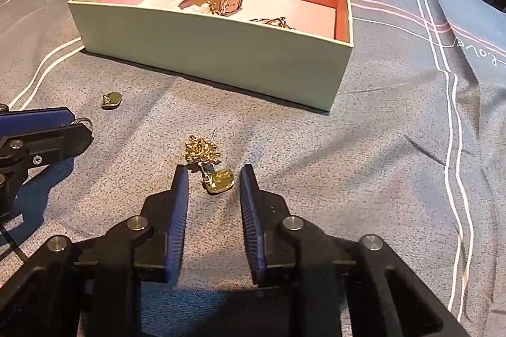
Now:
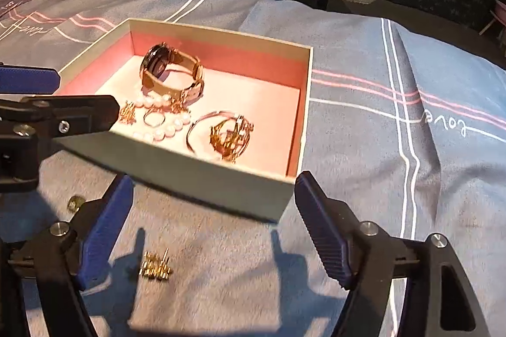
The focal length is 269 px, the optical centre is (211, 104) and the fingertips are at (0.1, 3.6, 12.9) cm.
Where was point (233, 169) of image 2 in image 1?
[283, 30]
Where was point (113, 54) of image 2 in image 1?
out of view
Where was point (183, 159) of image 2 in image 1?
[232, 28]
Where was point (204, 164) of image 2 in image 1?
[252, 27]
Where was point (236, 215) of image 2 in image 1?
[285, 104]
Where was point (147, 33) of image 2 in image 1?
out of view
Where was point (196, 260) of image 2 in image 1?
[246, 146]
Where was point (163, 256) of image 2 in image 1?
[209, 141]
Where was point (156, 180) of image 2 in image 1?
[198, 73]
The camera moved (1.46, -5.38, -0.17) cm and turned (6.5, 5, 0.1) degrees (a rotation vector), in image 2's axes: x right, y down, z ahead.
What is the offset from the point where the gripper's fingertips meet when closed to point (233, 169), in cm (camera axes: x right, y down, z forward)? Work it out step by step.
In image 1: (283, 30)
Lens distortion: small
Without the rotation = (283, 30) rotated by (-6.5, -5, -0.1) degrees = (257, 63)
Shift in y = 63 - 169 = -106 px
Pixels from centre = 63 - 104 = -41 px
Depth = (focal length · move down - pixels from centre · move ahead) / shift = (269 · (-5.38) - (-41) · (-0.17)) / (-106) = (-1447.22 - 6.97) / (-106) = -1454.19 / (-106) = 13.7 cm
Right of the camera = (x - centre x) · depth / focal length = (233 - 211) · 13.7 / 269 = 1.1 cm
Down from the camera = (y - centre y) · depth / focal length = (169 - 104) · 13.7 / 269 = 3.3 cm
Offset = (right, down, depth) - fingertips = (1.1, 3.3, 13.7) - (0.1, 3.6, 12.9) = (1.0, -0.3, 0.8) cm
Would closing now pinch that exact spot? maybe
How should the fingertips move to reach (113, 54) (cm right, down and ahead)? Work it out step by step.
In image 1: out of view, so can't triangulate
Estimated depth ≈ 26.7 cm
Right of the camera ≈ -10.4 cm
Down from the camera ≈ -5.2 cm
Offset = (right, down, depth) - fingertips = (-10.4, -5.2, 26.7) - (0.1, 3.6, 12.9) = (-10.5, -8.8, 13.8) cm
Would closing now pinch that exact spot? no
